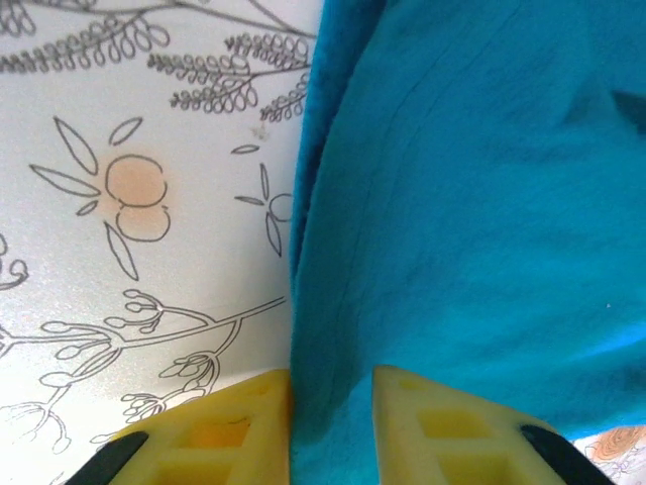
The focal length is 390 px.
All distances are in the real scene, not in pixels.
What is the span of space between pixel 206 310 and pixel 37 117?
0.158 ft

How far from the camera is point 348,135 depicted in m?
0.081

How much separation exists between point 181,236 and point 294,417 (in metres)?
0.050

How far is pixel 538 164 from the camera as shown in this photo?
0.320ft

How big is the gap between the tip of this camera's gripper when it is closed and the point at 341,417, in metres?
0.021

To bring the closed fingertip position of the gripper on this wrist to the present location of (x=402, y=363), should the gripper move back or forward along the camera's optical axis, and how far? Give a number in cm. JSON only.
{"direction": "forward", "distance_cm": 1.9}

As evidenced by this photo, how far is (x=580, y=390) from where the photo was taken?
151 mm

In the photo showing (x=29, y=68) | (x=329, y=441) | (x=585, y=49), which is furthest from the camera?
(x=329, y=441)

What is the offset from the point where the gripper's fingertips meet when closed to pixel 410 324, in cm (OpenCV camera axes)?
(2.1, -1.2, 1.4)

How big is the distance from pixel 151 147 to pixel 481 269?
0.086 m

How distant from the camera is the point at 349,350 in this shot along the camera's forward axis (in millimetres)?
102

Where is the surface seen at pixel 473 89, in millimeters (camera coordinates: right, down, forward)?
(32, -34, 85)

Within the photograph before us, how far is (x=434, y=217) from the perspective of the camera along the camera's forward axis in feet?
0.318

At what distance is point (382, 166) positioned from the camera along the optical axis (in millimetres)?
87

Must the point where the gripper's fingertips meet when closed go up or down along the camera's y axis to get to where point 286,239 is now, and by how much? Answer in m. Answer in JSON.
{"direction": "up", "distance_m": 0.035}

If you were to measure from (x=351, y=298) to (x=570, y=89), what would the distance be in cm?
7.1

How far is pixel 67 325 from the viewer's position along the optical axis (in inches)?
3.13

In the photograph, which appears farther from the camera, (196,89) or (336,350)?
(336,350)

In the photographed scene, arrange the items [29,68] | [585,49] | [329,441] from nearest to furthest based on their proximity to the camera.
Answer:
[29,68]
[585,49]
[329,441]

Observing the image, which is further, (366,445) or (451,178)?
(366,445)

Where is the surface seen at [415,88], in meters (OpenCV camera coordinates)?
(0.018, -0.032, 0.081)

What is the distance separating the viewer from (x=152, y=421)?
0.068m

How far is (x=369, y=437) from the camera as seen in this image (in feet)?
0.389

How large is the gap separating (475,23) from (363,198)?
0.042 meters

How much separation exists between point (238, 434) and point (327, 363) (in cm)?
3.2

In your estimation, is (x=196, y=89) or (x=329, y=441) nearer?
(x=196, y=89)

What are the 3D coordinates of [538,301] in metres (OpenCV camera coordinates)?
(0.065, 0.018, 0.120)
